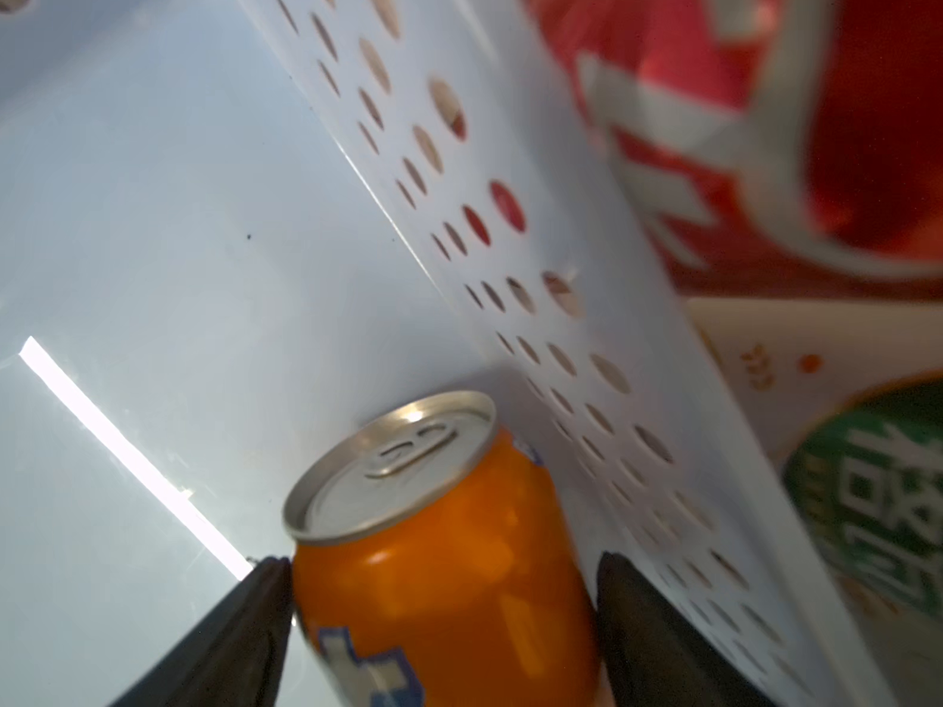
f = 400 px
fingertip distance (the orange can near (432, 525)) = 31 millimeters.
